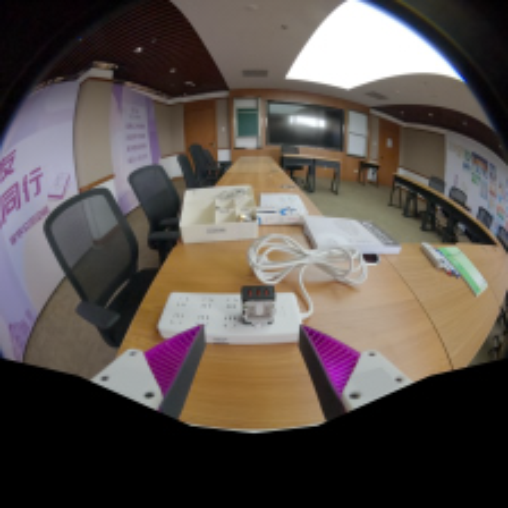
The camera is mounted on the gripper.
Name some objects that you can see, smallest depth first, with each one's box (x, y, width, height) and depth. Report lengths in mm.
1. white power strip: [159, 293, 143, 52], 291 mm
2. coiled white cable: [247, 234, 120, 86], 431 mm
3. white open box: [179, 186, 80, 57], 602 mm
4. white flat box: [256, 193, 52, 32], 690 mm
5. black mesh office chair: [129, 166, 52, 97], 1197 mm
6. black mesh office chair: [177, 154, 25, 34], 1760 mm
7. black mesh office chair: [188, 143, 32, 43], 2421 mm
8. black mesh office chair: [281, 145, 25, 39], 4152 mm
9. large black display screen: [268, 102, 77, 50], 4522 mm

